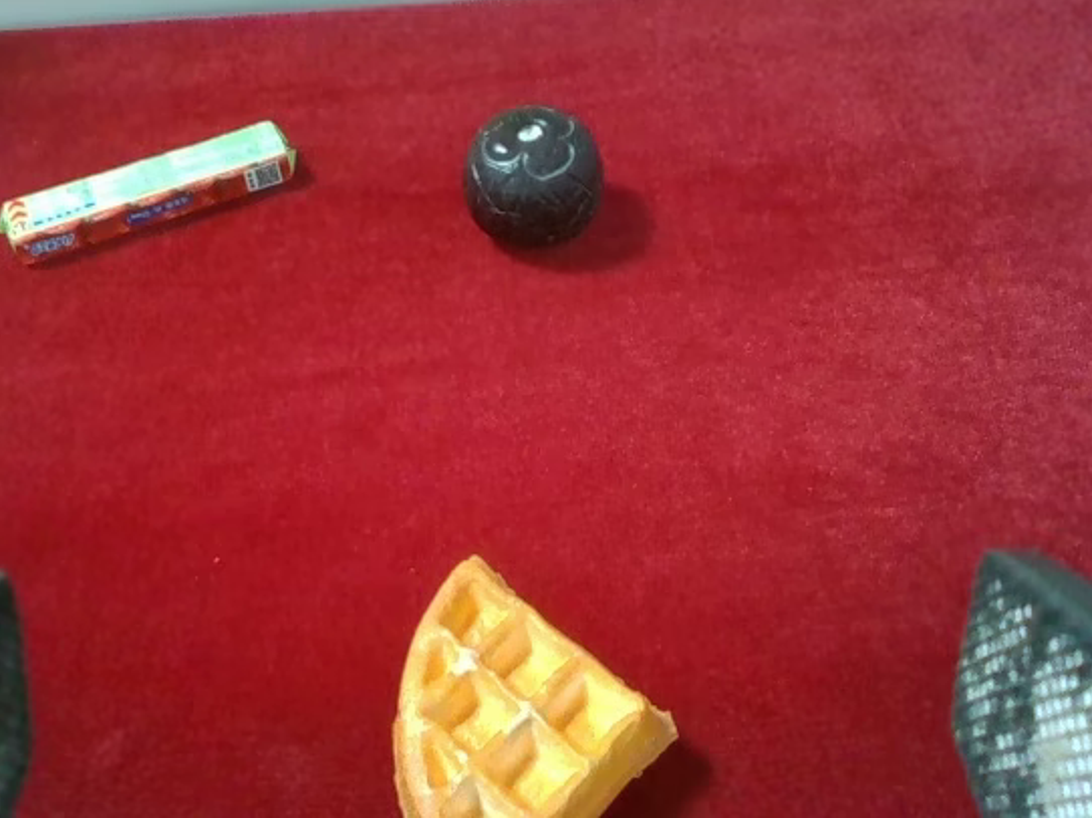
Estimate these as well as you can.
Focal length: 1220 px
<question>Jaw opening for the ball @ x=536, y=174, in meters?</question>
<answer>0.058</answer>
